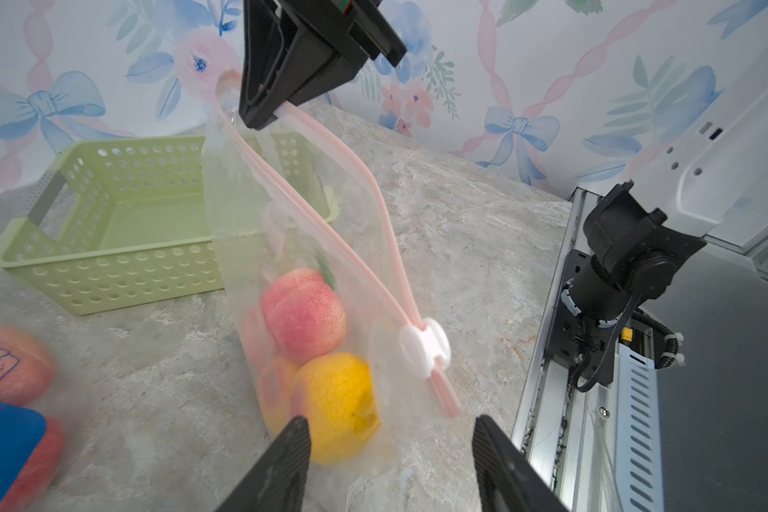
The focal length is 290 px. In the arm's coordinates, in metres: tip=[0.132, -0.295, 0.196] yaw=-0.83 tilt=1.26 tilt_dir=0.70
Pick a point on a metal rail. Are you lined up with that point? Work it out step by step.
Metal rail: pixel (553, 393)
Spot straight below the gripper: (369, 509)
Gap right in the image ~ 0.186 m
Gap up in the image ~ 0.090 m
Image right, in the arm's axes = (cos(yaw), sin(yaw)) = (cos(-0.83), sin(-0.83)) = (0.675, -0.738)
Image up, in the arm's axes = (-sin(yaw), cos(yaw)) = (0.738, 0.675)
Move = gap right * image right + gap up * image up = 0.186 * (0.675, -0.738) + 0.090 * (0.738, 0.675) = (0.192, -0.077) m
Goal = tip + move = (0.132, -0.295) + (0.192, -0.077) = (0.324, -0.372) m
Length of the move = sqrt(0.192**2 + (-0.077)**2) = 0.207 m
Lined up (within 0.02 m)? 0.207 >= 0.02, so no
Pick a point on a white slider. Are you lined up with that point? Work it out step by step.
White slider: pixel (425, 349)
Spot straight below the gripper: (369, 509)
Gap right in the image ~ 0.010 m
Gap up in the image ~ 0.022 m
Image right, in the arm's axes = (cos(yaw), sin(yaw)) = (cos(-0.83), sin(-0.83)) = (0.675, -0.738)
Image up, in the arm's axes = (-sin(yaw), cos(yaw)) = (0.738, 0.675)
Move = gap right * image right + gap up * image up = 0.010 * (0.675, -0.738) + 0.022 * (0.738, 0.675) = (0.023, 0.007) m
Goal = tip + move = (0.132, -0.295) + (0.023, 0.007) = (0.155, -0.288) m
Length of the move = sqrt(0.023**2 + 0.007**2) = 0.024 m
Lined up (within 0.02 m)? 0.024 >= 0.02, so no
